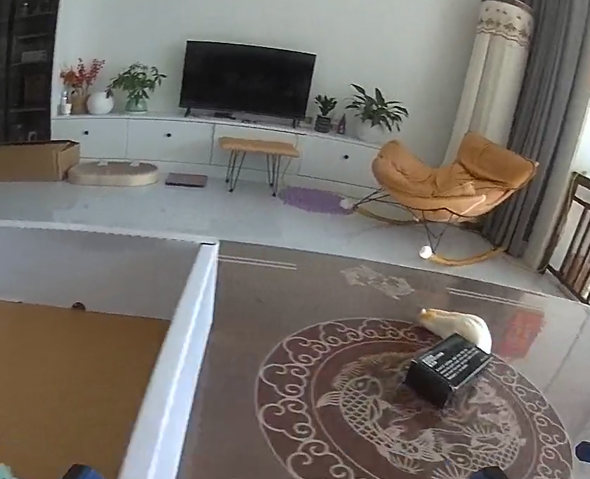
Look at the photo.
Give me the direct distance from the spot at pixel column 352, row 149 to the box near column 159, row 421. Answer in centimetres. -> 289
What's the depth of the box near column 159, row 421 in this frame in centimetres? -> 21
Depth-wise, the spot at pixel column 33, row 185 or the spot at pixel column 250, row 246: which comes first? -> spot at pixel column 250, row 246
